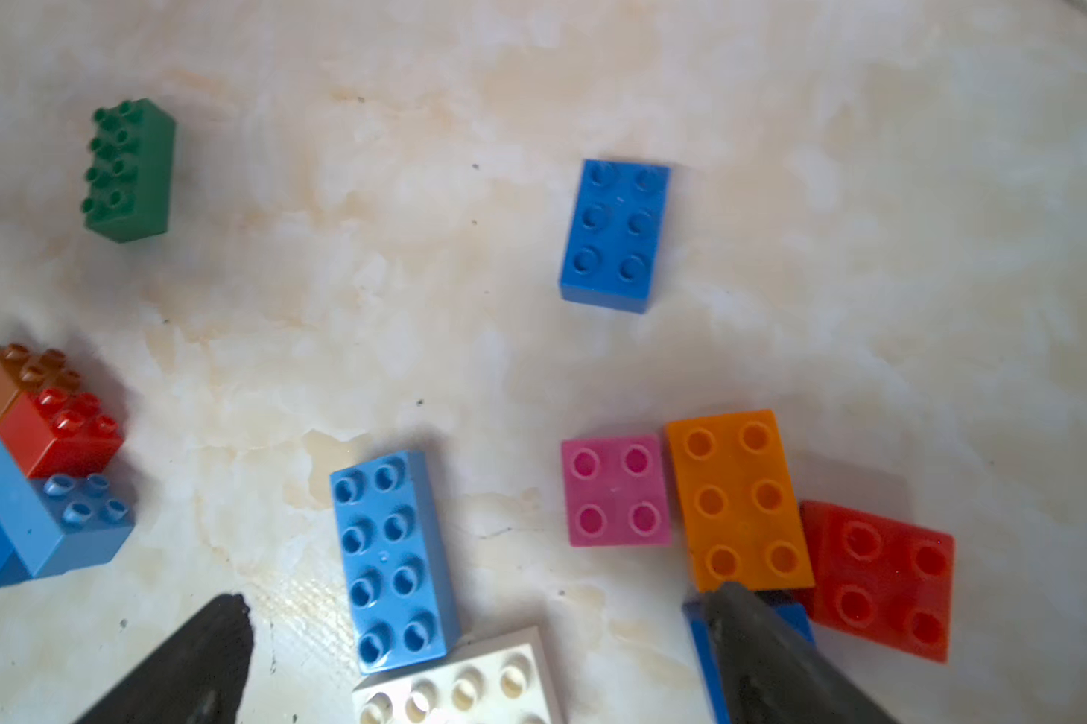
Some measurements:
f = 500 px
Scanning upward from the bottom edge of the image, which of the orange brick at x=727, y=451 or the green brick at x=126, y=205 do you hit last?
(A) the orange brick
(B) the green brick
B
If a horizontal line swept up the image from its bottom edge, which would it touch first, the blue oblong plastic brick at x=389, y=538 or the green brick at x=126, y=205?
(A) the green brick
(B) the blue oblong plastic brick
B
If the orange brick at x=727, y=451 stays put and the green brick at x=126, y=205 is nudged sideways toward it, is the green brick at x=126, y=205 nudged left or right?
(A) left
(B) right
B
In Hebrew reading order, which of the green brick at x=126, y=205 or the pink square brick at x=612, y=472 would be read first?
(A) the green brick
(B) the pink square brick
B
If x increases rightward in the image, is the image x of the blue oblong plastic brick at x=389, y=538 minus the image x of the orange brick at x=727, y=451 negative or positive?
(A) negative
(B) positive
A
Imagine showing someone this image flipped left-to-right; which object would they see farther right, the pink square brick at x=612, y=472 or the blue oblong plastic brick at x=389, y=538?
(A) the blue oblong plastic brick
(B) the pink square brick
A
